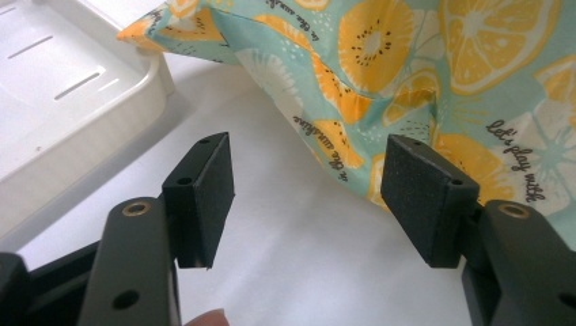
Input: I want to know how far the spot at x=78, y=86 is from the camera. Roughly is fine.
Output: Depth: 22 centimetres.
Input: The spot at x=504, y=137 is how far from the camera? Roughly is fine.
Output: About 12 centimetres from the camera.
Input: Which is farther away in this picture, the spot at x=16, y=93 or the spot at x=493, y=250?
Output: It would be the spot at x=16, y=93.
